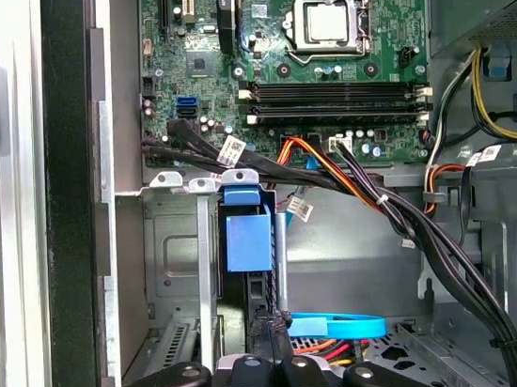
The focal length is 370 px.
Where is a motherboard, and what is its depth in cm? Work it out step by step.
Location: (263, 53)
Edge pixels: (143, 62), (426, 62)
Size in the image = 426 - 143 = 283 px
Real size ≈ 24.2 cm
Depth = focal length · real size / size in the image = 370 · 24.2 / 283 = 31.6 cm
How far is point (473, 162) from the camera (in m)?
0.259
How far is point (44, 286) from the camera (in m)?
0.326
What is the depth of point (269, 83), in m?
0.314
